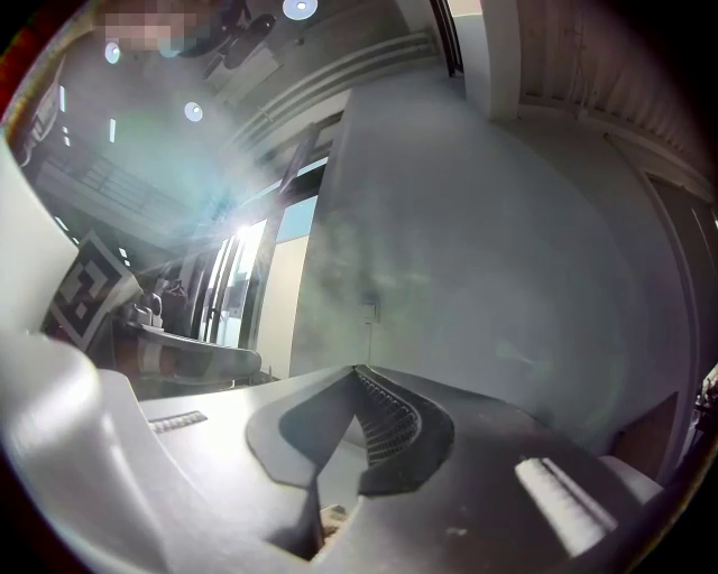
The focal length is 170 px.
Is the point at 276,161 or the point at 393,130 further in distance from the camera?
the point at 276,161

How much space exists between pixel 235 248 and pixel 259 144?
244.8cm

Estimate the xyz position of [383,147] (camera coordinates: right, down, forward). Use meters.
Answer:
(0.156, -0.875, 0.909)

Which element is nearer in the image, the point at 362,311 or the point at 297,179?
the point at 362,311

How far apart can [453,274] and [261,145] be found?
4138mm

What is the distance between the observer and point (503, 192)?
538mm

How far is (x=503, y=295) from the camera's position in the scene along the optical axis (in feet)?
1.521

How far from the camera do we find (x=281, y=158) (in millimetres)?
2388

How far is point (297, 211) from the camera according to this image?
5.357ft

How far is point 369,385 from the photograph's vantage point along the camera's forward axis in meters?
0.095

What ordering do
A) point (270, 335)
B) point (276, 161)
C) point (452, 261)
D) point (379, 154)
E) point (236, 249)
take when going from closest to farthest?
point (452, 261), point (379, 154), point (270, 335), point (236, 249), point (276, 161)

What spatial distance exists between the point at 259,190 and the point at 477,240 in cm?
295.9

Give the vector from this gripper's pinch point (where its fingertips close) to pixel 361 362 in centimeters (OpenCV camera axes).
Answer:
(1.8, 24.9, 50.2)

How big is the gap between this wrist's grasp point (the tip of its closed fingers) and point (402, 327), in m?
0.518

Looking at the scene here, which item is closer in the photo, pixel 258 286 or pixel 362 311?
pixel 362 311

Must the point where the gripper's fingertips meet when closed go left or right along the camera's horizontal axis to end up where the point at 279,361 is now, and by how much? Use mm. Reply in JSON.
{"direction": "left", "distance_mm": 597}

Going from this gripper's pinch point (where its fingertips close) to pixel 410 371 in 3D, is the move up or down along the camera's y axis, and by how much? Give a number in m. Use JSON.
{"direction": "down", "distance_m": 0.250}

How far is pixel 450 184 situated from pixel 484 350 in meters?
0.697

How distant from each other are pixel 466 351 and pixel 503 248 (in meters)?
0.391

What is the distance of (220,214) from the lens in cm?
287.6

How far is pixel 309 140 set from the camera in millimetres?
2079

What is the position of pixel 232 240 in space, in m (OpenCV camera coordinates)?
(-1.792, -0.611, 2.042)

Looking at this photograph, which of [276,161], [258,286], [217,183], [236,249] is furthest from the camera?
[217,183]

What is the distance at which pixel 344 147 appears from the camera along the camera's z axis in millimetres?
1085

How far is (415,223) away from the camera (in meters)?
0.676

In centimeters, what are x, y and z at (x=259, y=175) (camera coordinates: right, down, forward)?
(-185.2, -202.1, 257.7)

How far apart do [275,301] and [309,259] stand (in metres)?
0.728
